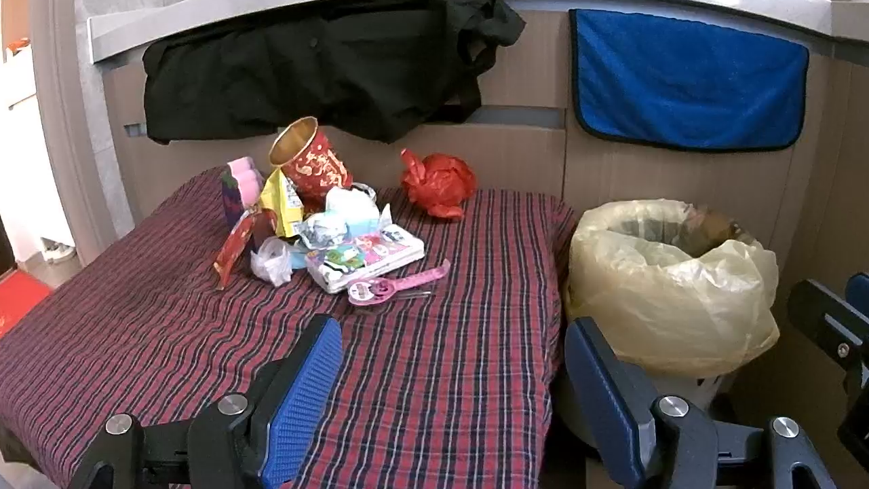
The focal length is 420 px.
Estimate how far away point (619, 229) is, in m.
0.512
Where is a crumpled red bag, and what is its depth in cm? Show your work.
Pixel: (439, 185)
Endpoints: (432, 217), (440, 153)
Span in the image = sqrt((440 - 432)^2 + (217 - 153)^2) = 64 px
True span: about 8.1 cm
Depth = focal length * true span / span in the image = 420 * 8.1 / 64 = 53.2 cm
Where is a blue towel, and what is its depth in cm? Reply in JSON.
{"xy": [688, 85], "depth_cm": 46.1}
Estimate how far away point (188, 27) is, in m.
0.546
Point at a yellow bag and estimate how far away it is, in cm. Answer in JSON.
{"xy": [671, 288], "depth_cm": 33.5}
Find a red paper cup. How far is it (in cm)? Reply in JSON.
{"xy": [309, 157], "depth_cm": 40.5}
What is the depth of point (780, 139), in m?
0.456
